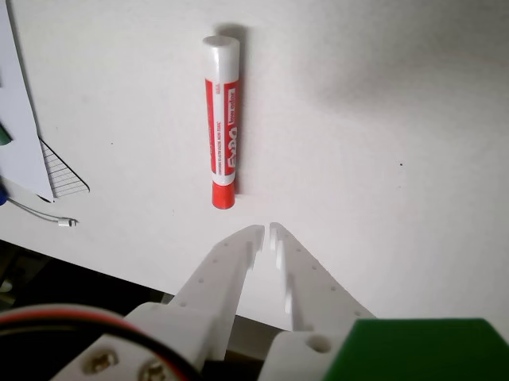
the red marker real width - 1.7 cm
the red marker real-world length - 11.5 cm
